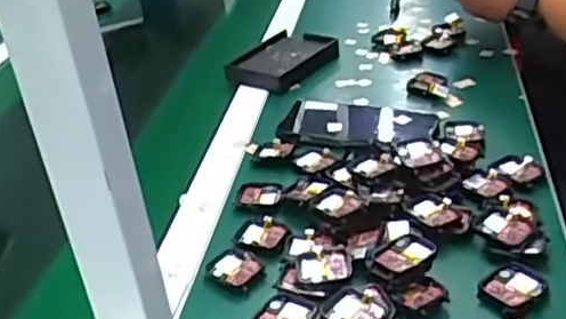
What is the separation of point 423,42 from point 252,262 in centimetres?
47.3

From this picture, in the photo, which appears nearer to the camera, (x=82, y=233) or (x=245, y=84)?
(x=82, y=233)

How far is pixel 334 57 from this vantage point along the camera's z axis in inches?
36.28

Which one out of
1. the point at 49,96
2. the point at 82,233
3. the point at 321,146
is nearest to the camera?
the point at 49,96

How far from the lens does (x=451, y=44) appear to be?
0.926 metres

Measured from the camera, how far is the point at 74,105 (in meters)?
0.392

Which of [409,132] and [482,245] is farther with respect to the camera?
[409,132]

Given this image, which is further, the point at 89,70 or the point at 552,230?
the point at 552,230

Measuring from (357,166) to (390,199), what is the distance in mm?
51

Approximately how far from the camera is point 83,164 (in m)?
0.413

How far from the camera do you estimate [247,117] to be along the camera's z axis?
0.902 metres

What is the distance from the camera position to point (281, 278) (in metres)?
0.538

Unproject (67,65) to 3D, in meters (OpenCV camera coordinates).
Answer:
(-0.118, -0.051, 0.379)

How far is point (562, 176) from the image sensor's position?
0.838m

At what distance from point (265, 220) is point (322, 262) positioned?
0.275 ft

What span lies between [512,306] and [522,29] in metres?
0.428

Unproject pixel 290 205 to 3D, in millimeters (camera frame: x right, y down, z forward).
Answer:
(6, 40, 607)

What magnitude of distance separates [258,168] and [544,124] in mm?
351

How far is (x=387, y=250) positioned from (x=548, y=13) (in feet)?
1.313

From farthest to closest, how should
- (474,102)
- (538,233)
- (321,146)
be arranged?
(474,102)
(321,146)
(538,233)

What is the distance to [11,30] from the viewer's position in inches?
14.67

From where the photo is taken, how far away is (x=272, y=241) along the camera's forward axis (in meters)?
0.590

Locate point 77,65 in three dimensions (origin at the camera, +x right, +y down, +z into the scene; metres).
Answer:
(-0.114, -0.052, 0.382)
